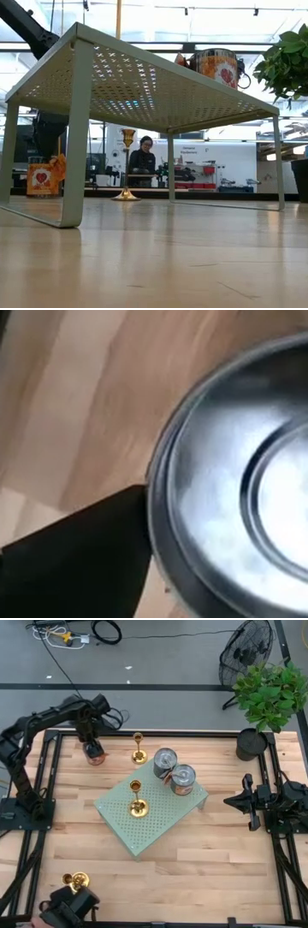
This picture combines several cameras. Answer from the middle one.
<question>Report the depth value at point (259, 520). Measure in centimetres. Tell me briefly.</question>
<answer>From the viewpoint of this photo, point (259, 520) is 8.9 cm away.</answer>
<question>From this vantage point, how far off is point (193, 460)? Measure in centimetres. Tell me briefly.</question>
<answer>The distance from the camera to point (193, 460) is 9.1 cm.</answer>
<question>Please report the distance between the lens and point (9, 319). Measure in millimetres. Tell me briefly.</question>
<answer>Point (9, 319) sits 196 mm from the camera.</answer>
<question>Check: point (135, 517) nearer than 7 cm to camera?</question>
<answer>No</answer>
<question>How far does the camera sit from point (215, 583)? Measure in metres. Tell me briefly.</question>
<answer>The camera sees point (215, 583) at a depth of 0.099 m.</answer>
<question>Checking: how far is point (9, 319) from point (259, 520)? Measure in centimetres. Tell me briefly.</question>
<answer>Point (9, 319) and point (259, 520) are 13.8 cm apart.</answer>
